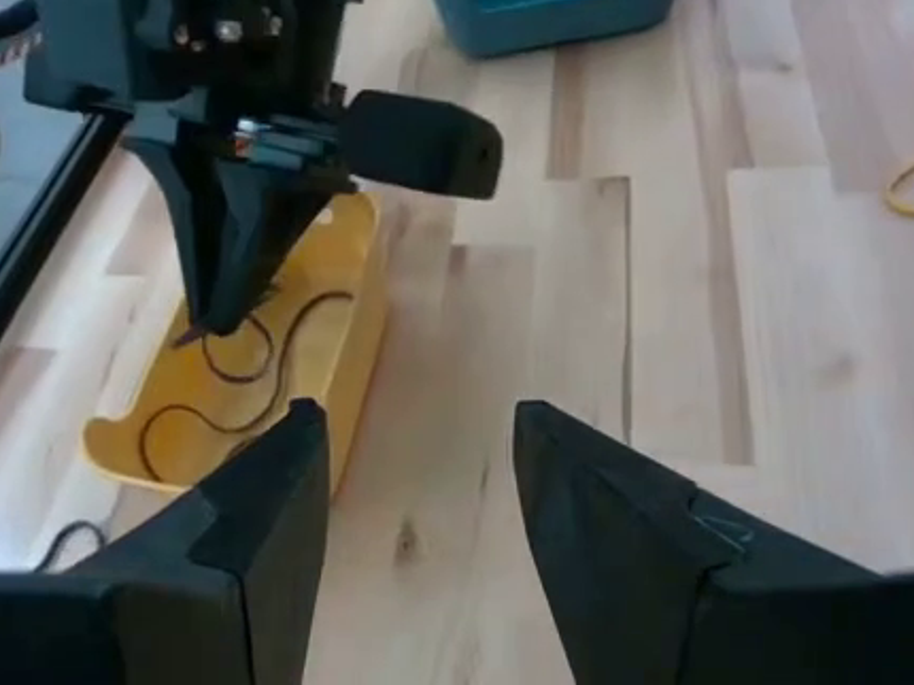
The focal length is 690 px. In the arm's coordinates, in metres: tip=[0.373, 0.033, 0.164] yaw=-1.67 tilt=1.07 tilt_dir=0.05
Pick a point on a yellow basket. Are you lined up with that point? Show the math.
Yellow basket: pixel (334, 262)
Going straight down, the gripper lands at: (527, 674)
Offset right in the picture ≈ -0.068 m
Offset up in the picture ≈ 0.194 m
Picture right, in the arm's axes = (cos(yaw), sin(yaw)) = (cos(-1.67), sin(-1.67)) = (-0.099, -0.995)
Picture up, in the arm's axes = (-sin(yaw), cos(yaw)) = (0.995, -0.099)
Move = offset right · picture right + offset up · picture up = -0.068 · (-0.099, -0.995) + 0.194 · (0.995, -0.099) = (0.200, 0.048) m
Target = tip + move = (0.373, 0.033) + (0.200, 0.048) = (0.573, 0.081) m
Length of the move = √(0.200² + 0.048²) = 0.206 m
Lined up (within 0.02 m)? 0.206 ≥ 0.02, so no
